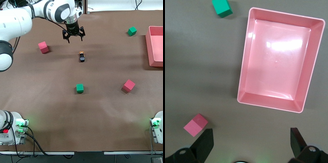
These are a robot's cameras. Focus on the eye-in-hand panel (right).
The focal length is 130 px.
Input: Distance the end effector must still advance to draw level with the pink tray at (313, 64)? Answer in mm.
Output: 290 mm
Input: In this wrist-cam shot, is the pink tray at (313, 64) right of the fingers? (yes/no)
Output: yes
